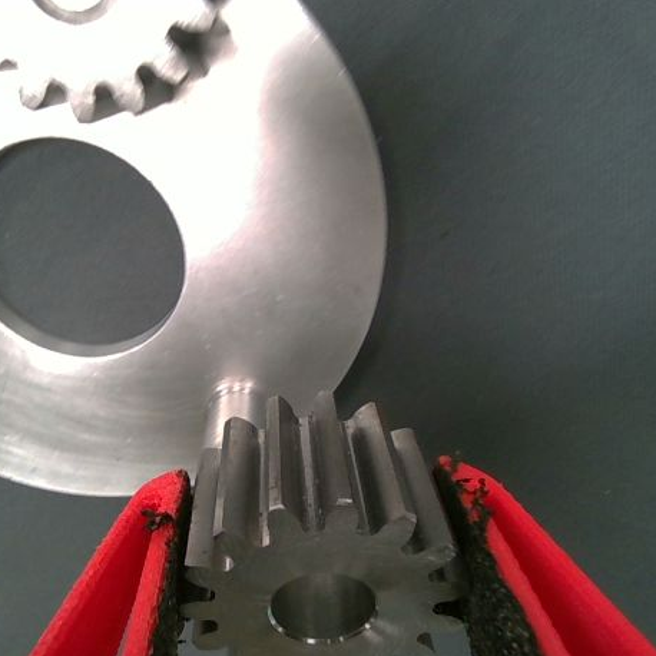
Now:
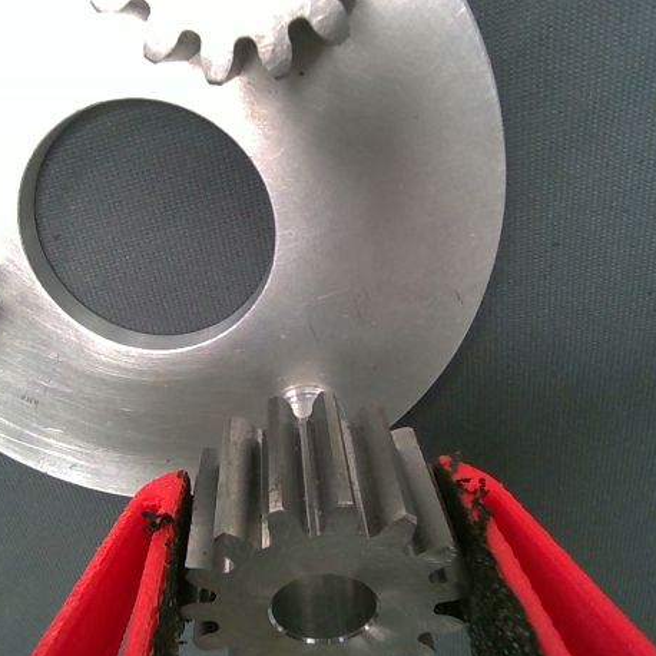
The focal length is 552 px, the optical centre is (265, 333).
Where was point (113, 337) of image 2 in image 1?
[56, 348]
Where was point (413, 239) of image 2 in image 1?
[307, 241]
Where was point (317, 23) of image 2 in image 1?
[165, 64]
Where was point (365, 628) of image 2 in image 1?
moved
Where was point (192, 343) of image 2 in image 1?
[126, 348]
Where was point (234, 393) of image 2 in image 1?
[168, 392]
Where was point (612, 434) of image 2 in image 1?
[530, 407]
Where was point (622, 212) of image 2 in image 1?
[500, 201]
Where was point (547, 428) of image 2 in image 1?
[468, 406]
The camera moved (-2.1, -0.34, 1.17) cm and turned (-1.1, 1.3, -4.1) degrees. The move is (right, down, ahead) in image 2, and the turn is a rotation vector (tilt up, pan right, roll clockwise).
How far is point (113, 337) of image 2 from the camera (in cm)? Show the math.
Match in image 1: (56, 348)
Lens distortion: small
With the camera's turn undone = (56, 348) rotated by (1.1, -1.3, 4.1) degrees = (41, 322)
Disparity in x = 41 - 113 = -72 px
Pixels from centre = 41 - 265 = -224 px
Depth = (focal length * move right - pixels from centre * move ahead) / disparity = (552 * (-2.1) - (-224) * 1.17) / (-72) = (-1159.2 - (-262.08)) / (-72) = -897.12 / (-72) = 12.5 cm
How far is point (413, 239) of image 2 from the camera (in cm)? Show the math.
Match in image 1: (307, 241)
Lens distortion: small
With the camera's turn undone = (307, 241) rotated by (1.1, -1.3, 4.1) degrees = (301, 233)
Disparity in x = 301 - 413 = -112 px
Pixels from centre = 301 - 265 = 36 px
Depth = (focal length * move right - pixels from centre * move ahead) / disparity = (552 * (-2.1) - 36 * 1.17) / (-112) = (-1159.2 - 42.12) / (-112) = -1201.32 / (-112) = 10.7 cm
